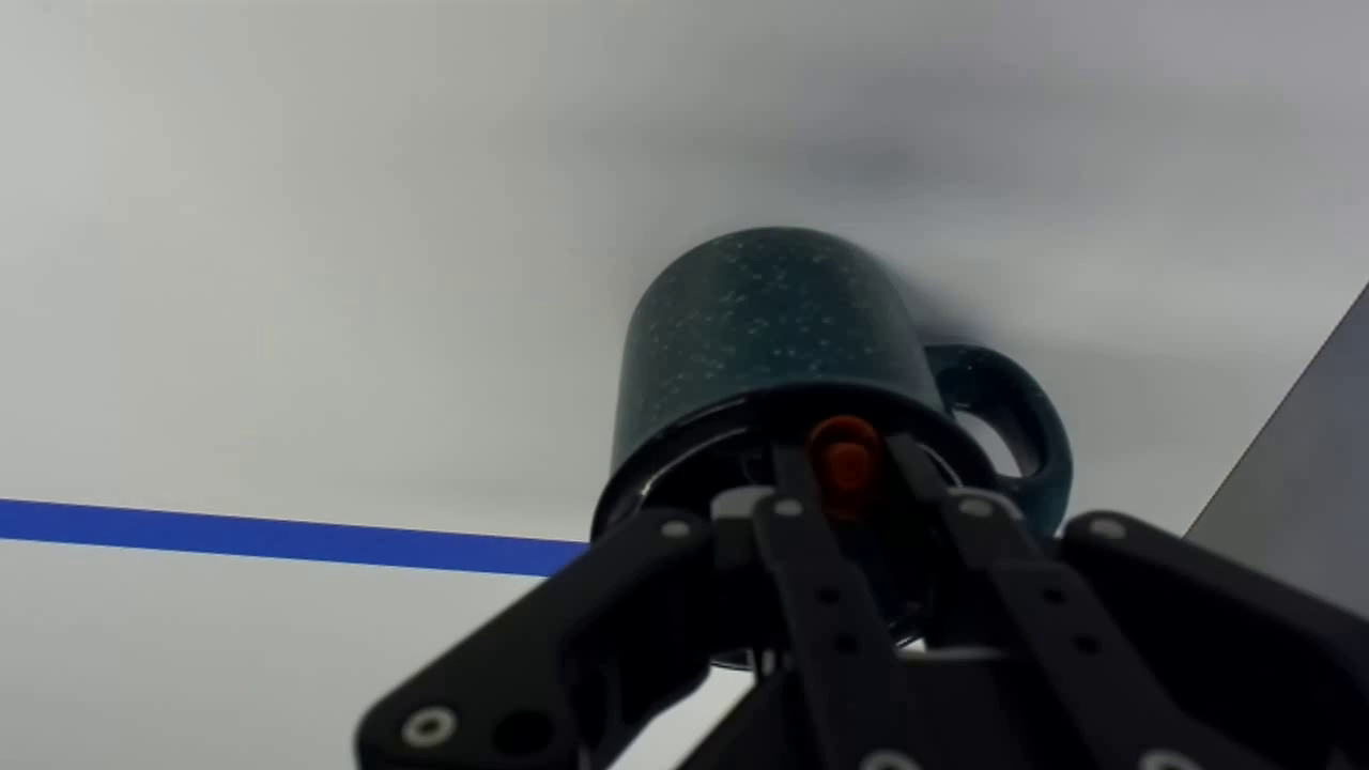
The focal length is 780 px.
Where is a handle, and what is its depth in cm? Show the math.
Position in the image: (986, 386)
Opposite edges: (958, 343), (1066, 504)
Apparent size = √((1066 − 958)² + (504 − 343)²) = 194 px
True size ≈ 6.1 cm
Depth = focal length × true size ÷ apparent size = 780 × 6.1 ÷ 194 = 24.5 cm
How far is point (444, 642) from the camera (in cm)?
36.7
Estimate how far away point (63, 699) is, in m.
0.395
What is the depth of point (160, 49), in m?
0.209
